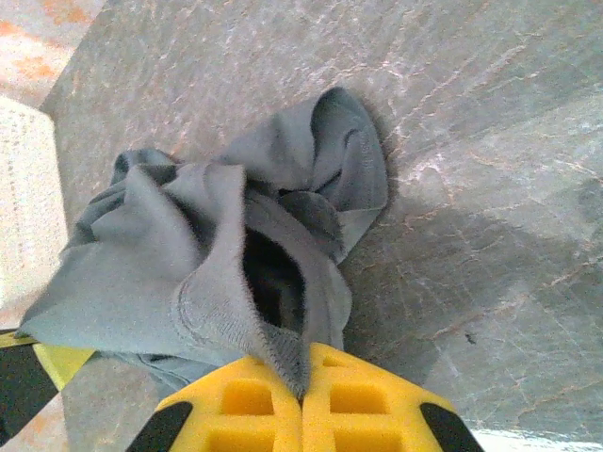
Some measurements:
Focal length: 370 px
- Find the real distance, not the image one, between the spot at pixel (115,395) and the spot at pixel (494,213). Report lengths in centimeters. Don't use digits.
- Fifty-five centimetres.
- Depth ordering question: the spot at pixel (115,395) in front of the spot at pixel (336,164) relative to the camera? Write 1 for yes and 0 for no.
- 0
- Let me know the depth of the spot at pixel (73,27). Report lengths in centimeters. Don't use digits.
- Fifty-one centimetres.
- What's nearer the camera in this picture, the spot at pixel (494,213) or the spot at pixel (54,122)?
- The spot at pixel (494,213).
